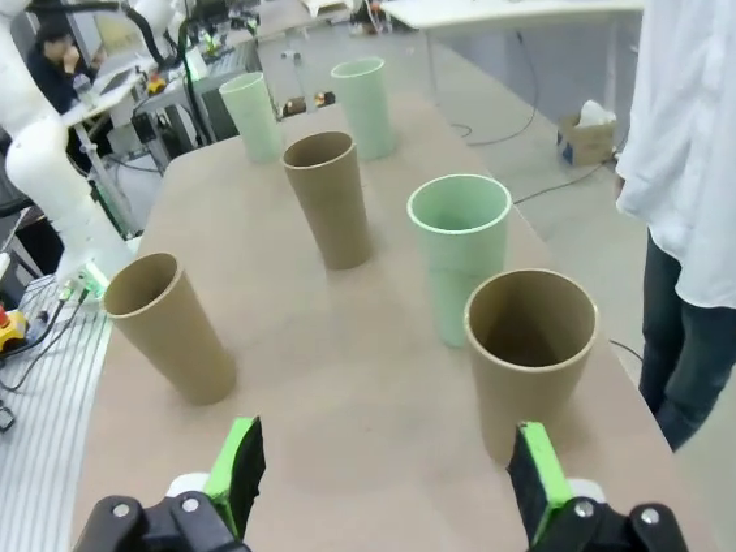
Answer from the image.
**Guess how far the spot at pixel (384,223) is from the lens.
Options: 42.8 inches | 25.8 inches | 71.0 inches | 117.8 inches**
25.8 inches

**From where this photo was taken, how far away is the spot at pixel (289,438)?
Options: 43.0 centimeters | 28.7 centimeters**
43.0 centimeters

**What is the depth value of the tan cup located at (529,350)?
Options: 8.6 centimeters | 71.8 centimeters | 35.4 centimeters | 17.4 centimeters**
35.4 centimeters

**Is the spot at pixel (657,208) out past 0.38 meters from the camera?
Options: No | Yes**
Yes

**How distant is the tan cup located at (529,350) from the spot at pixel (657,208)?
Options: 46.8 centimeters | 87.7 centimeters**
46.8 centimeters

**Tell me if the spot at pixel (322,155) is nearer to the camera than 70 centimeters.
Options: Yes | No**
Yes

